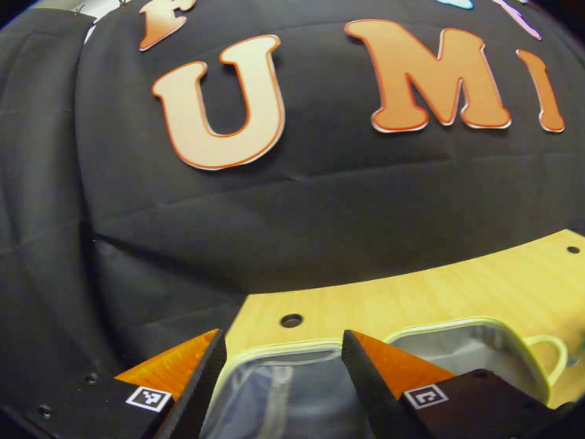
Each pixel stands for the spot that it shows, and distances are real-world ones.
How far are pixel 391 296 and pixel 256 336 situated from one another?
334mm

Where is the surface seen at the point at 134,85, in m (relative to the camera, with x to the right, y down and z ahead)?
(-0.426, -0.423, 0.494)

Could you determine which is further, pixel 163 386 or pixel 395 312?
pixel 395 312

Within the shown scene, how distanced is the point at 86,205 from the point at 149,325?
0.469 metres

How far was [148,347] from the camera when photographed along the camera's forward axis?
0.613 meters

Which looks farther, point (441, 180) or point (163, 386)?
point (441, 180)

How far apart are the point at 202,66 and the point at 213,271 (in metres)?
0.624

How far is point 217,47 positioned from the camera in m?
0.448

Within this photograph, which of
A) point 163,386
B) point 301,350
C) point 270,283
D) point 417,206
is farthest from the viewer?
point 270,283

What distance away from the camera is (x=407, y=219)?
56.9 centimetres

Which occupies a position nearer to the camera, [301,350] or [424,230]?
[301,350]

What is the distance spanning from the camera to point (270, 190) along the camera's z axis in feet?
1.870

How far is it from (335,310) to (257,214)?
32.1cm

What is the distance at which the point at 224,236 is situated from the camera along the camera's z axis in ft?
2.064

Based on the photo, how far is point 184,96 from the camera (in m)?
0.499

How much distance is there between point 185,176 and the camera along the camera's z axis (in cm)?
57.6

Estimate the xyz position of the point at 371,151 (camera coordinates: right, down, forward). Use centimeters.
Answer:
(17.3, -17.0, 51.4)

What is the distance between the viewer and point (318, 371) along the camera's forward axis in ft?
1.064

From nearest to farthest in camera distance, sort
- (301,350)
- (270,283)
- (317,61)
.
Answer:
1. (301,350)
2. (317,61)
3. (270,283)

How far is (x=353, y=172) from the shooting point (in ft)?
1.763

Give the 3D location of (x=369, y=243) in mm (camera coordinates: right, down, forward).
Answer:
(193, 68, 603)

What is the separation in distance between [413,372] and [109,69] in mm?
943

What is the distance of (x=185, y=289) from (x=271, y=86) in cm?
67.2
